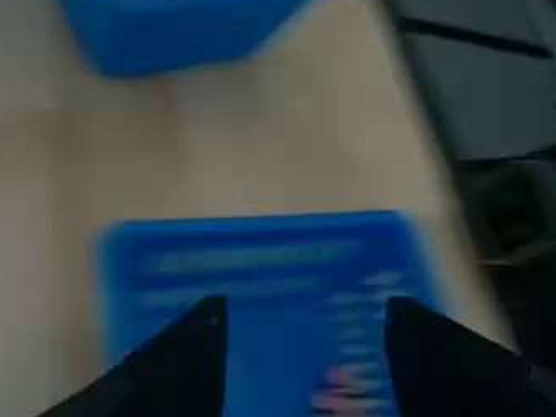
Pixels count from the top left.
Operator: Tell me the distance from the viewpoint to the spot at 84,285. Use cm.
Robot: That's 19.5cm.
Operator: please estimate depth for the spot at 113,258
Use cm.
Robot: 14.5cm.
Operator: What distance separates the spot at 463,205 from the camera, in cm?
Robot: I'd estimate 29.6cm.
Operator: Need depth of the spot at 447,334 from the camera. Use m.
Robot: The spot at 447,334 sits about 0.086m away.
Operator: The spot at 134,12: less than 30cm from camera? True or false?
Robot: True.
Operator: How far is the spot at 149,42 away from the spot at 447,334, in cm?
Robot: Best guess: 18.8cm.
